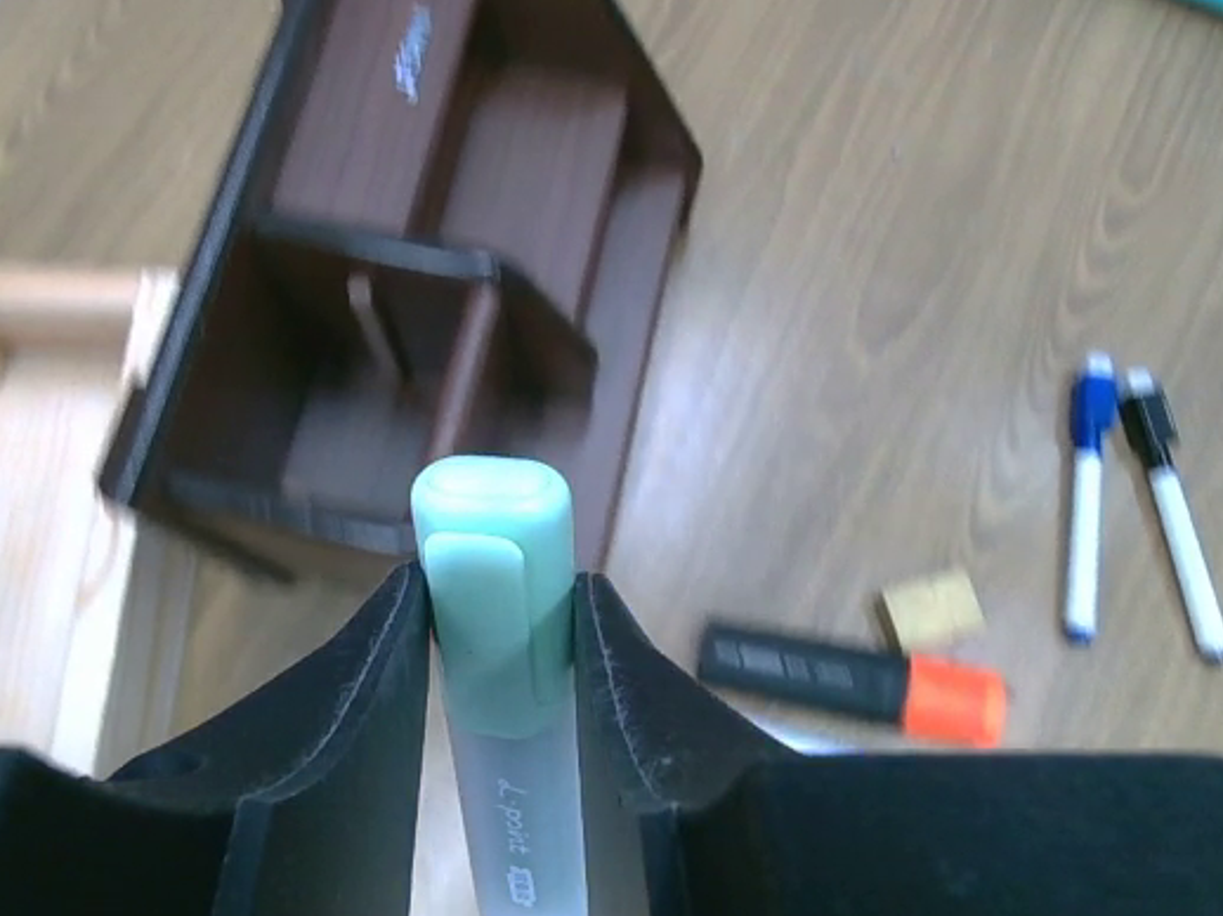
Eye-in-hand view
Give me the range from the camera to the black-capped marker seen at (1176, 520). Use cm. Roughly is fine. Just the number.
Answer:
34
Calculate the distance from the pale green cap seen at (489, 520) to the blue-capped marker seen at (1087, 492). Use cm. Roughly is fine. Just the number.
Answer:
30
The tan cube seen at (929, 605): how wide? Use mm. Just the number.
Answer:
35
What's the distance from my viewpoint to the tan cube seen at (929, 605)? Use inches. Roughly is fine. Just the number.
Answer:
13
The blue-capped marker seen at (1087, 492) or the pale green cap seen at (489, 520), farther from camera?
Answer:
blue-capped marker
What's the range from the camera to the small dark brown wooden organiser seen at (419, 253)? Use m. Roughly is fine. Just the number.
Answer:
0.25
